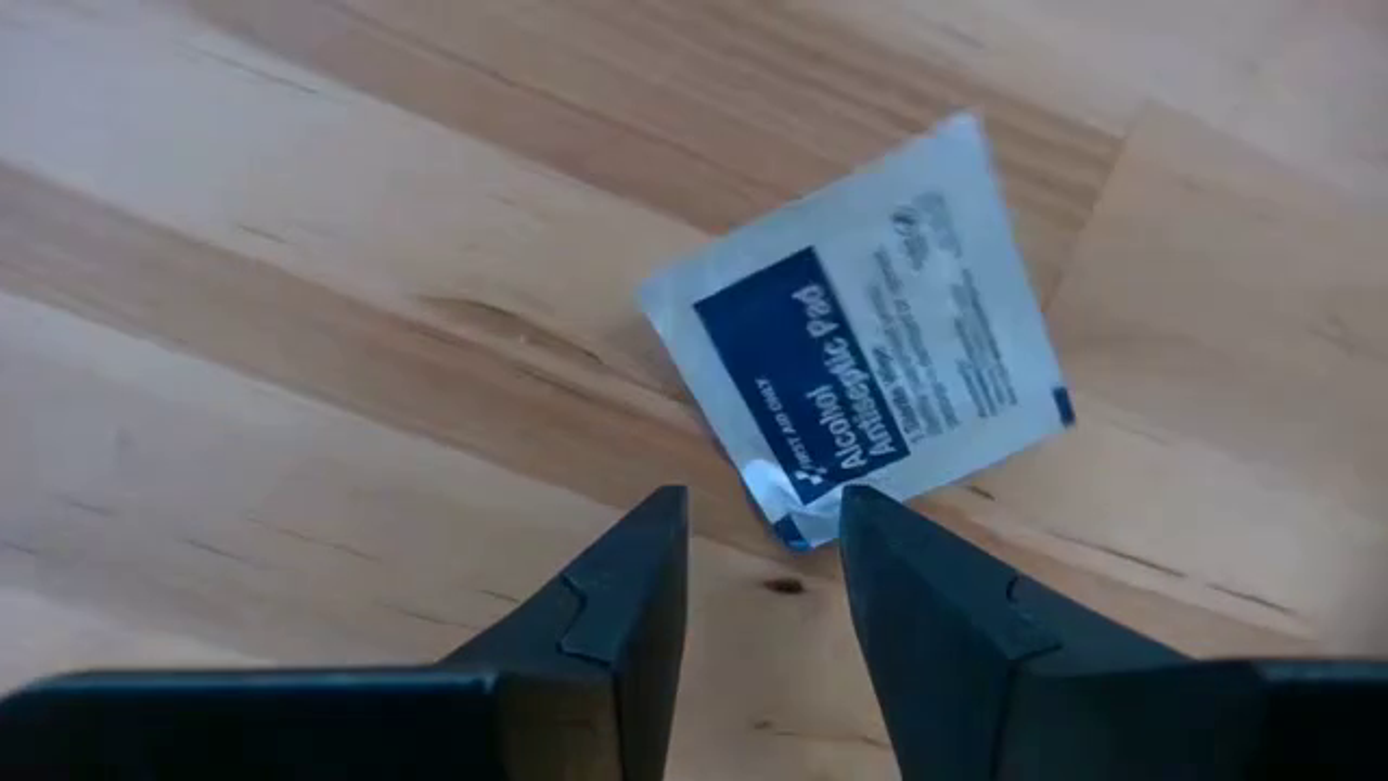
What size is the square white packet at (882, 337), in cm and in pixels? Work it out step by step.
Physical size: about 5.4 cm
Edge pixels: (712, 427), (1023, 264)
Size in the image = sqrt((1023 - 712)^2 + (427 - 264)^2) = 351 px
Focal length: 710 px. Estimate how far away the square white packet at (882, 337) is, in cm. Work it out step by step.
Depth = focal length * physical size / size in the image = 710 * 5.4 / 351 = 10.9 cm
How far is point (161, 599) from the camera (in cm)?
11.0
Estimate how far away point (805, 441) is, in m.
0.110
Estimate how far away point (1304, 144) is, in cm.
11.3
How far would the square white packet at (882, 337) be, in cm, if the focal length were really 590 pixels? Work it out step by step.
Depth = focal length * physical size / size in the image = 590 * 5.4 / 351 = 9.1 cm
